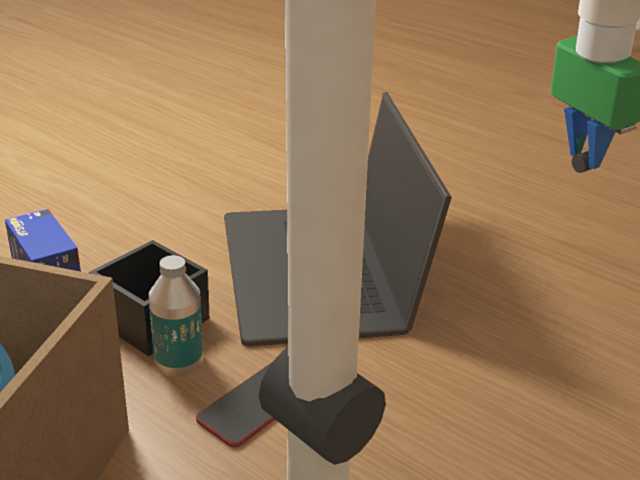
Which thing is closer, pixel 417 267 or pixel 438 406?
pixel 438 406

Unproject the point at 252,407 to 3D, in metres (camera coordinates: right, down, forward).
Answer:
(-0.083, 0.205, 1.013)

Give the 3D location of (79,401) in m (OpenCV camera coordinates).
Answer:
(-0.244, 0.164, 0.842)

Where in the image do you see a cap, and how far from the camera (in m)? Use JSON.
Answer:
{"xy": [581, 162], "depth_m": 0.937}

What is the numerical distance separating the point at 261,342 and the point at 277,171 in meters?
0.517

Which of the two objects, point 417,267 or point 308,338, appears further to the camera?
point 417,267

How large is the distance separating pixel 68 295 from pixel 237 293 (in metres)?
0.357

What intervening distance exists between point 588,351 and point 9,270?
758mm

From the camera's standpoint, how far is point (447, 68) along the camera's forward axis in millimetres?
2073

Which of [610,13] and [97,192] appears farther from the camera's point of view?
[97,192]

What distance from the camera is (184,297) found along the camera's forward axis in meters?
1.013

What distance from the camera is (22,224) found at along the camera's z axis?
4.057ft

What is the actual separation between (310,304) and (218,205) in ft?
2.670

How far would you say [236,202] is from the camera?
4.780ft

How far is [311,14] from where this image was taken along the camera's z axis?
52.9 centimetres

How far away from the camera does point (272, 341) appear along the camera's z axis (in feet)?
3.686

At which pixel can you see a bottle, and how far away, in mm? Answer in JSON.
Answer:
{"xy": [176, 320], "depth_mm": 1018}

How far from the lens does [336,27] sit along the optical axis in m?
0.532

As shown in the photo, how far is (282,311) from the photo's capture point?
1174mm
